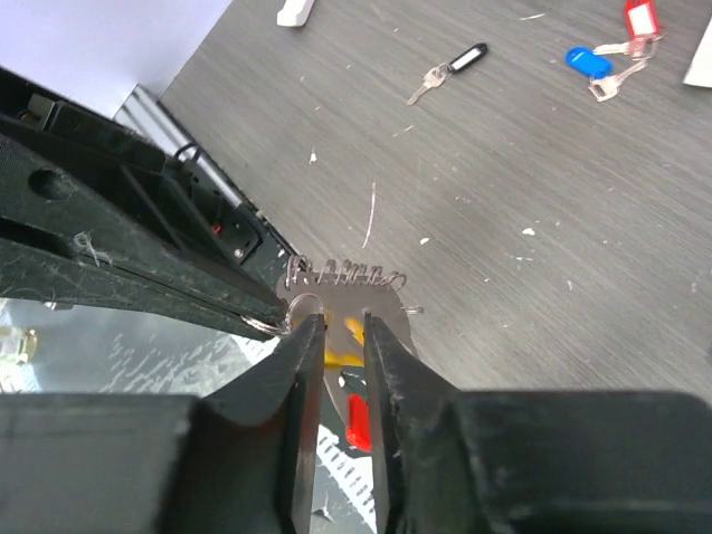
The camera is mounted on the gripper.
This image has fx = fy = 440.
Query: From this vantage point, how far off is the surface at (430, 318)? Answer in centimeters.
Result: Roughly 46.3 centimeters
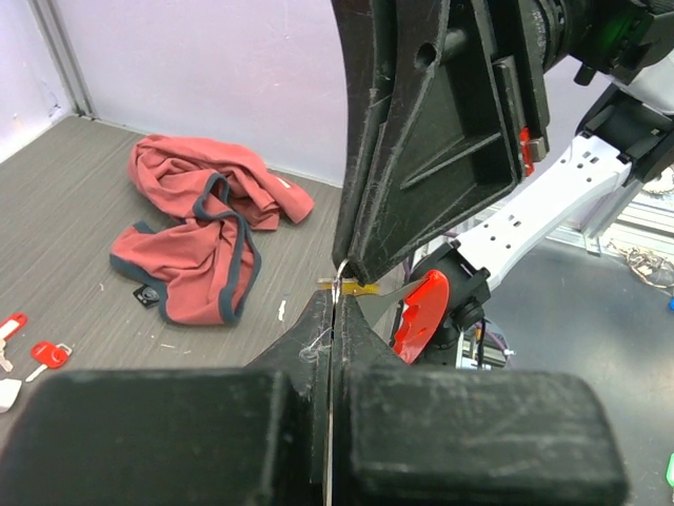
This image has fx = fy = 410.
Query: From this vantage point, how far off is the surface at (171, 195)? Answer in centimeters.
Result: Roughly 60.1 centimeters
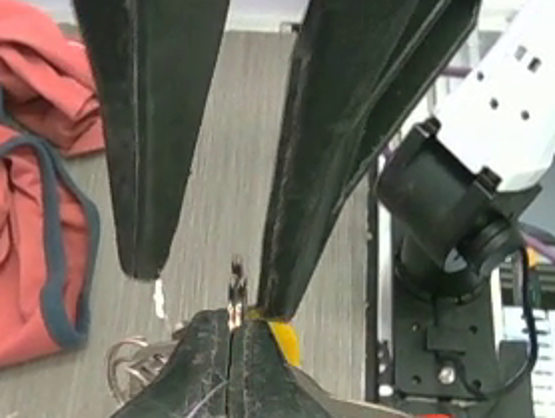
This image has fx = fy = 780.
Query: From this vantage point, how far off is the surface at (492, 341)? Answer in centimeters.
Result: Roughly 54.3 centimeters
